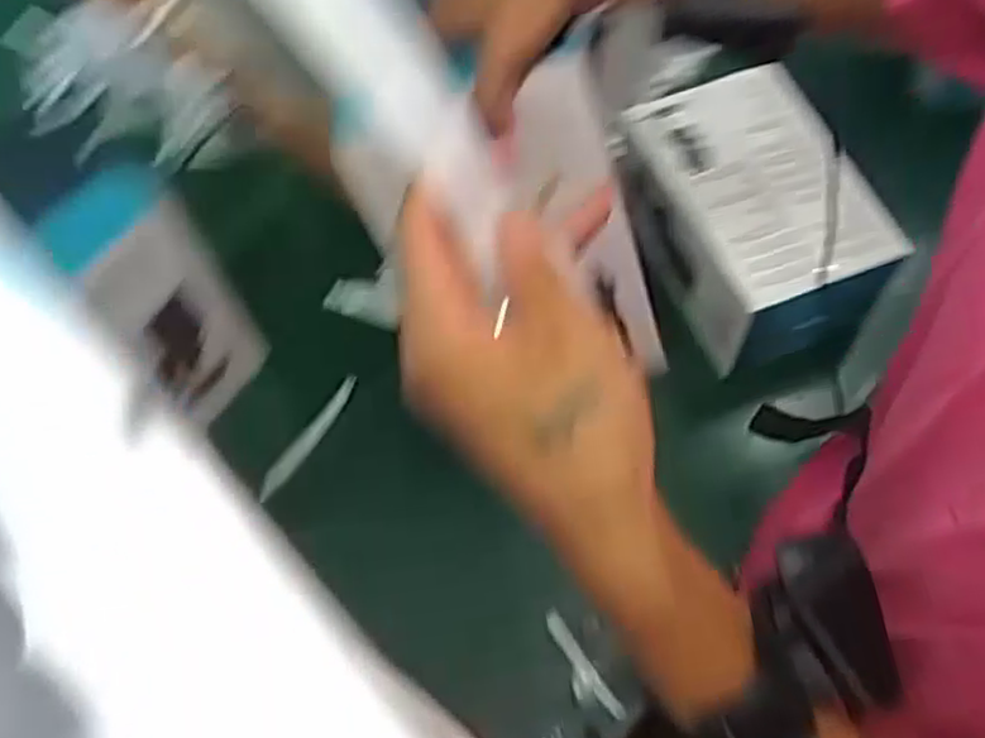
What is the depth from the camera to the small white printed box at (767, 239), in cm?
77.8
